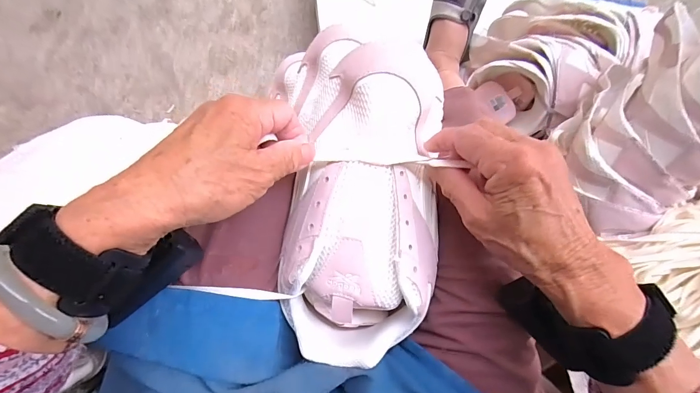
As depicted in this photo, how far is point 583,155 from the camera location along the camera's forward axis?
1.494ft

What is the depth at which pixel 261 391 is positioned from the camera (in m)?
0.241

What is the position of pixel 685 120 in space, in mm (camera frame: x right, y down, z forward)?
(387, -88, 404)

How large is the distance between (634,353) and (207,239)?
0.883 ft

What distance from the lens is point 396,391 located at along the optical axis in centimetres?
27.6

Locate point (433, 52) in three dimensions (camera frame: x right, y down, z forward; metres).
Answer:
(0.144, -0.249, 0.605)

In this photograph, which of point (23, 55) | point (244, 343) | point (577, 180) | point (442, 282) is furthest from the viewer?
point (23, 55)

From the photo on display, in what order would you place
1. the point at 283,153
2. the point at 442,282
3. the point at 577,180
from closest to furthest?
1. the point at 283,153
2. the point at 442,282
3. the point at 577,180

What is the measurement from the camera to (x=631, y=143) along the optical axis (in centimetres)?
43.3

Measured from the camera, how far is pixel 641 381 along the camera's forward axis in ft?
0.627

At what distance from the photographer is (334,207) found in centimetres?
24.9

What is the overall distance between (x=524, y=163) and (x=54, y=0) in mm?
902

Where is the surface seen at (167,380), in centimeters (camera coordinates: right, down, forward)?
(-12.3, 12.5, 23.7)

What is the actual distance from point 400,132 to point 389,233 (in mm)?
78

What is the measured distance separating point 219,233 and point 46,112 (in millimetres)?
647

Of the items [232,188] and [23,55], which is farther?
[23,55]

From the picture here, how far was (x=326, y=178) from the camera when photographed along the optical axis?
0.251 m

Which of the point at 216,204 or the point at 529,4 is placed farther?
the point at 529,4

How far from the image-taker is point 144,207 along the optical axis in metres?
0.166

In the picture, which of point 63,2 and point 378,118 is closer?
point 378,118

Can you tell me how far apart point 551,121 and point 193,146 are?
0.572 meters

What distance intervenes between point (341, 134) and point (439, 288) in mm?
148

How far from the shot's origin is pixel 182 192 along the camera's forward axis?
6.82 inches
